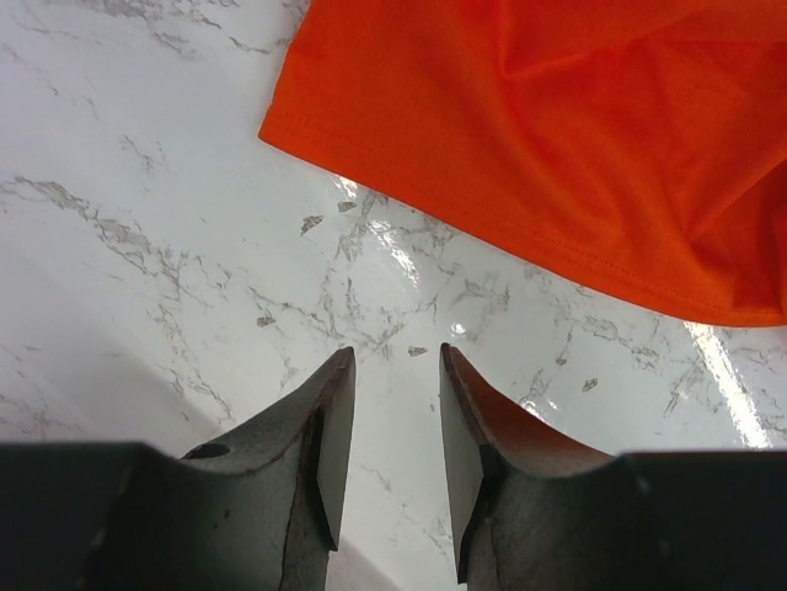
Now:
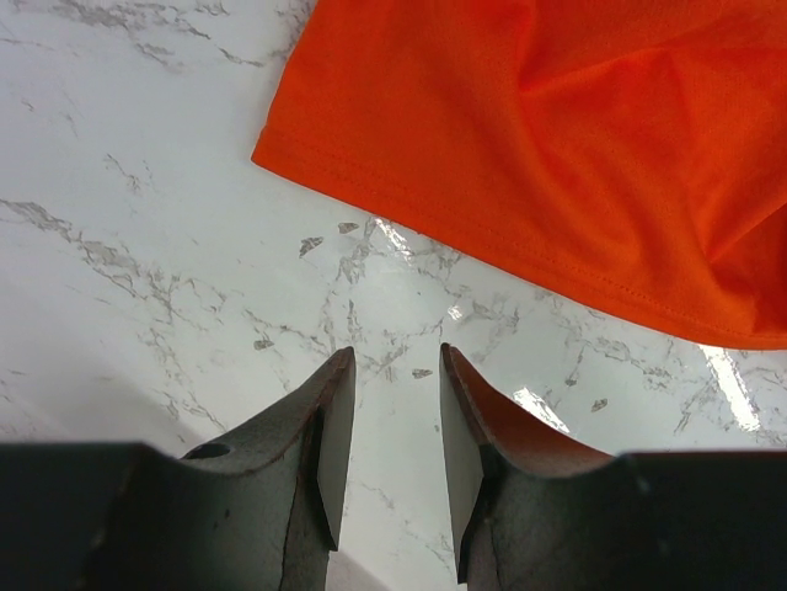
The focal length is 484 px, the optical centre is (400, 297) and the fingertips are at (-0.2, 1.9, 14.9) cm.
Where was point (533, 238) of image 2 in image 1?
[521, 214]
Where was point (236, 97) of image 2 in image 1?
[245, 82]
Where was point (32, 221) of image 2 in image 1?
[52, 199]
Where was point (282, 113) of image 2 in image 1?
[286, 94]
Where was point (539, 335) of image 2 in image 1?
[529, 313]
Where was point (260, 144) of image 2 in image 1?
[266, 122]
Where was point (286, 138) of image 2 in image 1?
[290, 117]
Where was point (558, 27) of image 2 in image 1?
[538, 16]
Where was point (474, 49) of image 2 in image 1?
[459, 35]
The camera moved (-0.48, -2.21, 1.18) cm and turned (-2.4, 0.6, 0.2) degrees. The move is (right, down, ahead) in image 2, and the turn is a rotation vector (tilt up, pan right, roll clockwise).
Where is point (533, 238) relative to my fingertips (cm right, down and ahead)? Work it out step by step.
Match in image 1: (521, 214)
Lens distortion: small
Without the rotation = (521, 214) rotated by (2.4, -0.6, -0.2) degrees = (516, 193)
Parallax in y = 193 - 238 = -45 px
Pixels from centre = 193 - 297 = -104 px
Depth = (focal length × move down - pixels from centre × move ahead) / parallax = (484 × (-2.21) - (-104) × 1.18) / (-45) = (-1069.64 - (-122.72)) / (-45) = -946.92 / (-45) = 21.0 cm
Right of the camera = (x - centre x) × depth / focal length = (533 - 400) × 21.0 / 484 = 5.8 cm
Down from the camera = (y - centre y) × depth / focal length = (238 - 297) × 21.0 / 484 = -2.6 cm
From the fingertips = (right, down, depth) - fingertips = (5.8, -2.6, 21.0) - (-0.2, 1.9, 14.9) = (6.0, -4.5, 6.1) cm
Is that point where the fingertips would close? no
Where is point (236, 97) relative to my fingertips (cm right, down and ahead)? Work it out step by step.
Match in image 1: (245, 82)
Lens distortion: small
Without the rotation = (245, 82) rotated by (2.4, -0.6, -0.2) degrees = (235, 57)
Parallax in y = 57 - 97 = -40 px
Pixels from centre = 57 - 297 = -240 px
Depth = (focal length × move down - pixels from centre × move ahead) / parallax = (484 × (-2.21) - (-240) × 1.18) / (-40) = (-1069.64 - (-283.2)) / (-40) = -786.44 / (-40) = 19.7 cm
Right of the camera = (x - centre x) × depth / focal length = (236 - 400) × 19.7 / 484 = -6.7 cm
Down from the camera = (y - centre y) × depth / focal length = (97 - 297) × 19.7 / 484 = -8.1 cm
From the fingertips = (right, down, depth) - fingertips = (-6.7, -8.1, 19.7) - (-0.2, 1.9, 14.9) = (-6.5, -10.0, 4.8) cm
Is that point where the fingertips would close? no
